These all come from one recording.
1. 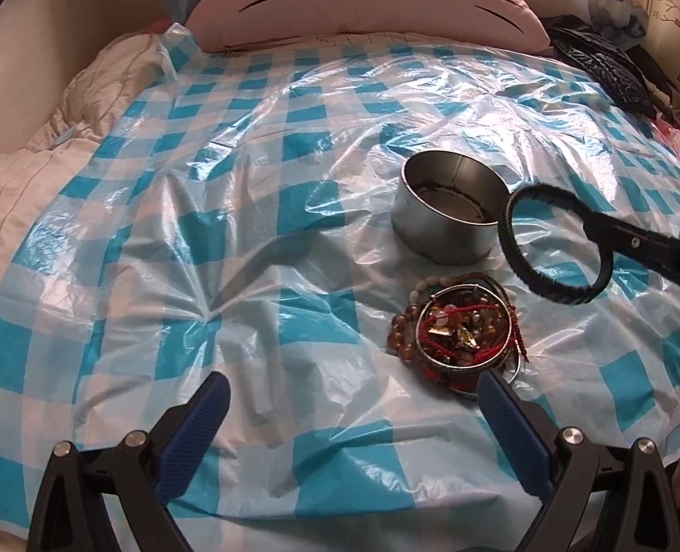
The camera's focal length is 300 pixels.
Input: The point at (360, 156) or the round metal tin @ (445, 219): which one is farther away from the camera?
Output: point at (360, 156)
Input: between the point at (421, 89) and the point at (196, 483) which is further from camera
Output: point at (421, 89)
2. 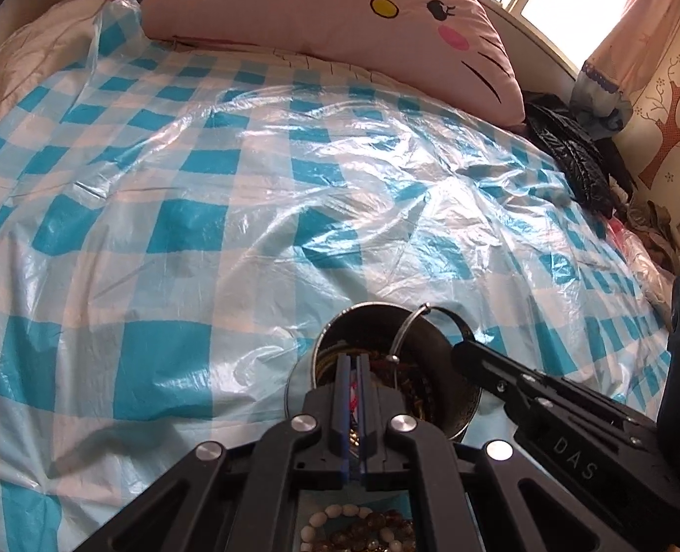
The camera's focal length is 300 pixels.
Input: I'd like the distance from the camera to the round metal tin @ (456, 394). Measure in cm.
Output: 16.4
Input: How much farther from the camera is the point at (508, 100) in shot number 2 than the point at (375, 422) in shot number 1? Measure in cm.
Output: 52.8
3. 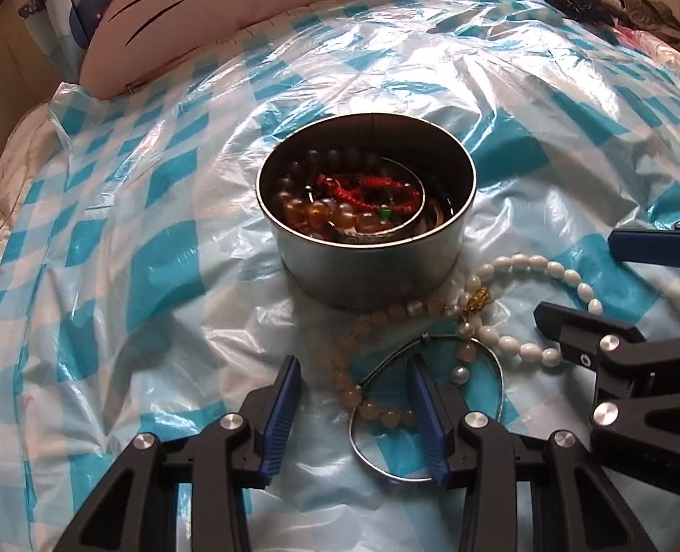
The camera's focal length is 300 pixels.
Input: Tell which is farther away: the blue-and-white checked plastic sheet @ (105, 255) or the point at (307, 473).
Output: blue-and-white checked plastic sheet @ (105, 255)
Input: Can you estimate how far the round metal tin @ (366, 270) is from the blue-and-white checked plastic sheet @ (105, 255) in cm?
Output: 21.1
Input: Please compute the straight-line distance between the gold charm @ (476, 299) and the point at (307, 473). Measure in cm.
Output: 10.0
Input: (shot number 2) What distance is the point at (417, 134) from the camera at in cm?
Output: 49.1
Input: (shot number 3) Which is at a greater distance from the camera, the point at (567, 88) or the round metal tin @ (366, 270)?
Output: point at (567, 88)
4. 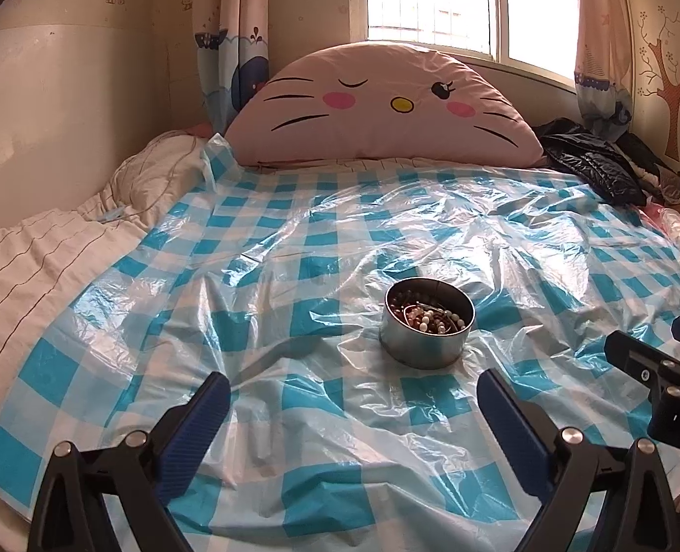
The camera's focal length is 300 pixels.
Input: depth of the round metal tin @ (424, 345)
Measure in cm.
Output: 27.6
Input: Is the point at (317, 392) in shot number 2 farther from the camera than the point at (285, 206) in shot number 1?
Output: No
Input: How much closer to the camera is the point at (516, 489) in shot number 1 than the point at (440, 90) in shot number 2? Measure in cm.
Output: 54.1
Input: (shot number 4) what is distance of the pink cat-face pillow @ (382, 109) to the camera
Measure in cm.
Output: 83.3
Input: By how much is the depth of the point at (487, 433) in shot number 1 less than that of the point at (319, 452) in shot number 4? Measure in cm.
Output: 4.9
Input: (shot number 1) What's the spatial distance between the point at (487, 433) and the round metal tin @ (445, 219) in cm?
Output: 14.2
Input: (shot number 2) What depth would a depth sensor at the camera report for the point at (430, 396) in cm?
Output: 18.0
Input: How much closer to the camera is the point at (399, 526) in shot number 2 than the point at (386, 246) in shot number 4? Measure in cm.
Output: 35.5
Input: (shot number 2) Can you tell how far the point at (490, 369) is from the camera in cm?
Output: 12.9
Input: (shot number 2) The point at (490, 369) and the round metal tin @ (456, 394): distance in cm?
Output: 4.4
